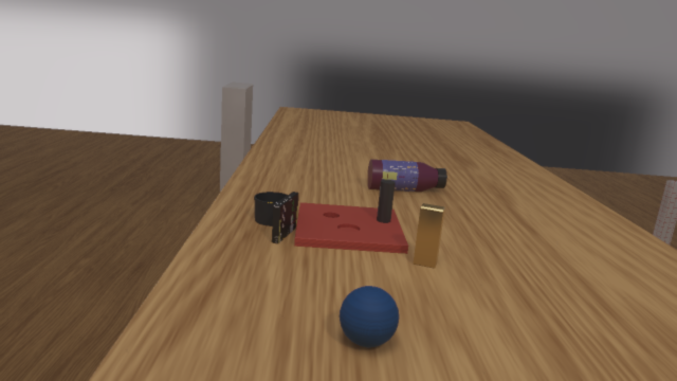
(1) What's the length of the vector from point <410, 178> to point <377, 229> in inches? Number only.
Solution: 7.6
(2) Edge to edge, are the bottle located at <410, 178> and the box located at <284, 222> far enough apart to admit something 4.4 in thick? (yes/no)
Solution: Yes
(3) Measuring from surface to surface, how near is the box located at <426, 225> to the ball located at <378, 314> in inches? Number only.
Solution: 5.4
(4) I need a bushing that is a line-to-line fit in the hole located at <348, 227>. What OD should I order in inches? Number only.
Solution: 1.0
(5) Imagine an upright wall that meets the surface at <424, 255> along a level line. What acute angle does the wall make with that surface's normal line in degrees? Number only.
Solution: 90
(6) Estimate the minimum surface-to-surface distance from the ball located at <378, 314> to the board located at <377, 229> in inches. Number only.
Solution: 6.1
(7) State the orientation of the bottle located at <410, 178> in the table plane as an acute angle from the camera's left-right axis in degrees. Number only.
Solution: 5
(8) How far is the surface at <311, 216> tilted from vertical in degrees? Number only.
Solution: 90
